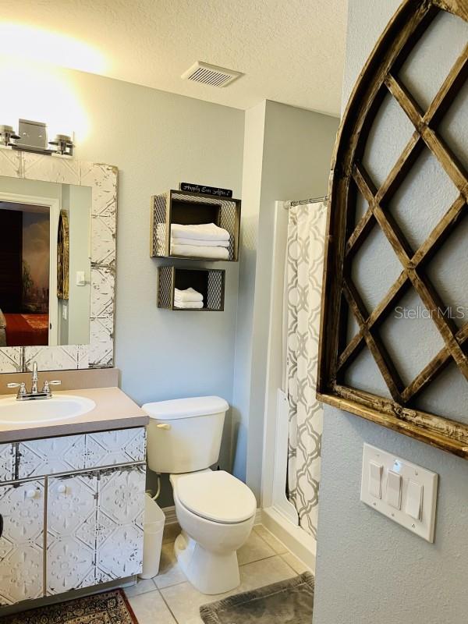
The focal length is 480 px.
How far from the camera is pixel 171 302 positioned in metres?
2.51

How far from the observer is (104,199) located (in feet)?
8.07

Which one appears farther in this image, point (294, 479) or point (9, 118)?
point (294, 479)

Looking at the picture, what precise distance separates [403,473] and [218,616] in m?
1.65

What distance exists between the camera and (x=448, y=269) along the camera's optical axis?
76cm

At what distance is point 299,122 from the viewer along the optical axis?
9.16ft

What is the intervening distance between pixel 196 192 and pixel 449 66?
187 centimetres

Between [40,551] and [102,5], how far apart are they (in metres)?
2.15

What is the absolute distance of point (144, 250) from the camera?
2617 millimetres

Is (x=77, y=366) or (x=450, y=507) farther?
(x=77, y=366)

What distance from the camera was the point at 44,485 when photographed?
192 cm

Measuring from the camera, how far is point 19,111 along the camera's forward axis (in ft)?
7.47

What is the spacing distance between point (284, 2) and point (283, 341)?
5.48ft

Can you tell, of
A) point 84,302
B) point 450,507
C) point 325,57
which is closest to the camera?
point 450,507

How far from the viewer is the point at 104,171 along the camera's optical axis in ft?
8.04

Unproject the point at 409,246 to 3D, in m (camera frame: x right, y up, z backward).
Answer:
(0.30, 0.11, -0.82)

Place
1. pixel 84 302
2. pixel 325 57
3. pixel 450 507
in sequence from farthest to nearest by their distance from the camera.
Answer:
pixel 84 302, pixel 325 57, pixel 450 507

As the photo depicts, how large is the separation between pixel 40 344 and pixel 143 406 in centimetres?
62

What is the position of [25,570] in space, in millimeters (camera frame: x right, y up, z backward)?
(-843, -1045, -1925)

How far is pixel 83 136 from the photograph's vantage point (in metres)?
2.42

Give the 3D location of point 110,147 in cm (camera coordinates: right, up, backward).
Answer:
(-64, 86, -248)

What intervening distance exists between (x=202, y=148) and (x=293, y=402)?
1535 millimetres
